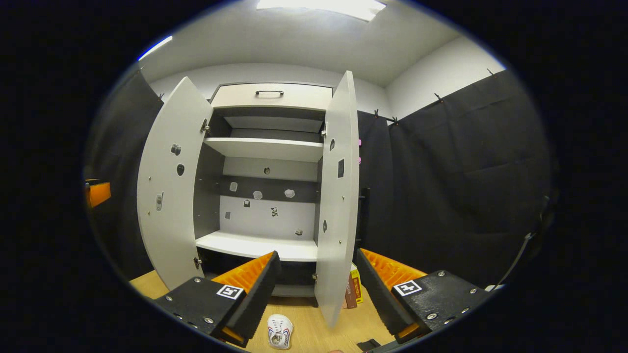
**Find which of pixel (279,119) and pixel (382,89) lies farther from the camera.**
pixel (382,89)

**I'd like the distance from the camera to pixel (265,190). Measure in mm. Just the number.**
769

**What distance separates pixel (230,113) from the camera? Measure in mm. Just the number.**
565

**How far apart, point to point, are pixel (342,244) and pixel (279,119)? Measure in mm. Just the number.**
649

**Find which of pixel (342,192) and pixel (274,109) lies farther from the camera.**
pixel (274,109)

